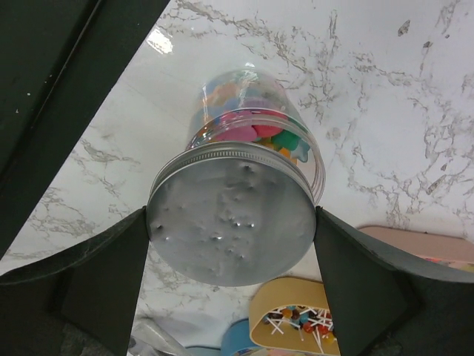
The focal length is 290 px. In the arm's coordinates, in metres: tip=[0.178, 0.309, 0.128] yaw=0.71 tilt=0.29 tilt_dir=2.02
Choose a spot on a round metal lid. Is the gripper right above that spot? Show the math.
Round metal lid: at (231, 218)
Spot straight below the gripper: (232, 219)
Offset right in the picture ≈ -0.001 m
Offset up in the picture ≈ 0.008 m
Picture right, in the arm's axes = (cos(yaw), sin(yaw)) = (cos(0.71), sin(0.71)) = (0.758, 0.652)
Picture up, in the arm's axes = (-sin(yaw), cos(yaw)) = (-0.652, 0.758)
Move = offset right × picture right + offset up × picture up = -0.001 × (0.758, 0.652) + 0.008 × (-0.652, 0.758) = (-0.006, 0.005) m
Goal = tip + move = (0.178, 0.309) + (-0.006, 0.005) = (0.172, 0.314) m
Length of the move = √((-0.006)² + 0.005²) = 0.008 m
Lined up (within 0.02 m)? 0.008 < 0.02, so yes
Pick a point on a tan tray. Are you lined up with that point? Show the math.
Tan tray: at (286, 291)
Spot straight below the gripper: (232, 219)
Offset right in the picture ≈ 0.071 m
Offset up in the picture ≈ -0.203 m
Picture right, in the arm's axes = (cos(yaw), sin(yaw)) = (cos(0.71), sin(0.71)) = (0.758, 0.652)
Picture up, in the arm's axes = (-sin(yaw), cos(yaw)) = (-0.652, 0.758)
Move = offset right × picture right + offset up × picture up = 0.071 × (0.758, 0.652) + (-0.203) × (-0.652, 0.758) = (0.186, -0.108) m
Goal = tip + move = (0.178, 0.309) + (0.186, -0.108) = (0.364, 0.201) m
Length of the move = √(0.186² + (-0.108)²) = 0.215 m
Lined up (within 0.02 m)? 0.215 ≥ 0.02, so no
